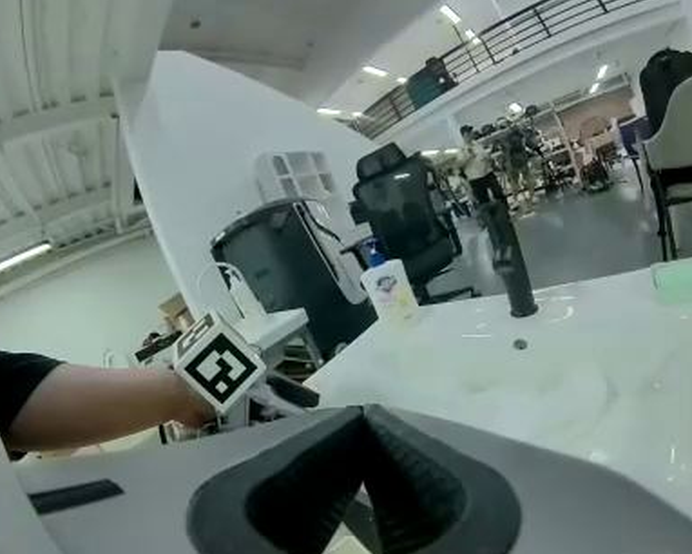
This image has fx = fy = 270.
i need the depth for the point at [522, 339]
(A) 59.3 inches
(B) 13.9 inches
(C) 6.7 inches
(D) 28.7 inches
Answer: B
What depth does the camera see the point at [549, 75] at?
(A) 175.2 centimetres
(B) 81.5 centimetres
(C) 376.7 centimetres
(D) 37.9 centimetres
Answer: C
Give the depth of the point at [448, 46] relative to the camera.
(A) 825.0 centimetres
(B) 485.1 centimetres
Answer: B
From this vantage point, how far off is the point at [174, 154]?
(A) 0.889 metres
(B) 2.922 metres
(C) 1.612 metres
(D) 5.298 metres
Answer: C
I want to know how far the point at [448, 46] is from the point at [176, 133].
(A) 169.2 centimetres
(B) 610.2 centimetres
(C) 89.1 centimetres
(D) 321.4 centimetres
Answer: B
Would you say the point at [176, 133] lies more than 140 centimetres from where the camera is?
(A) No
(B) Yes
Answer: B
